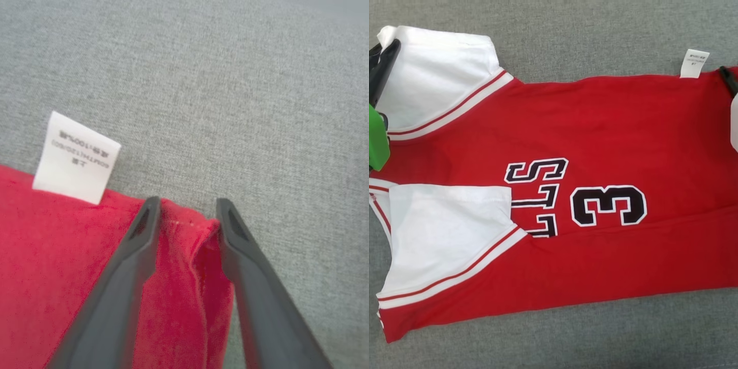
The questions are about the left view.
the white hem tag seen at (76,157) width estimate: 26 mm.
